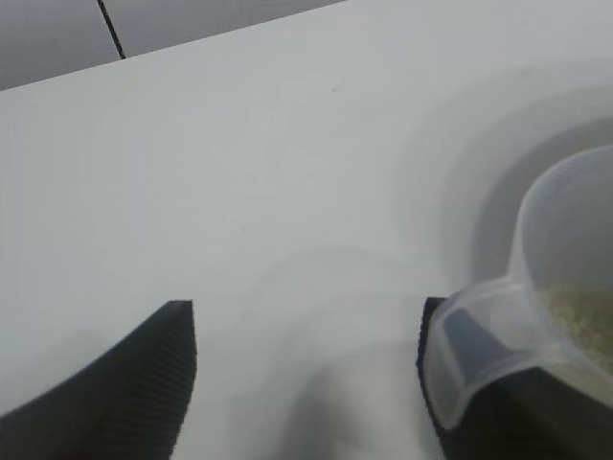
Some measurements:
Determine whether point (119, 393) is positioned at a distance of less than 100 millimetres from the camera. Yes.
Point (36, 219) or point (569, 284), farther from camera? Point (36, 219).
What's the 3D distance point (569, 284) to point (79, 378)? 164 millimetres.
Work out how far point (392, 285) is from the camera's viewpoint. 189 millimetres.
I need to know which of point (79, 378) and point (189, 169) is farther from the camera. Point (189, 169).
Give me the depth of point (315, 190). 231 millimetres.
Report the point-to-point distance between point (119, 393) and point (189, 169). 183 millimetres.
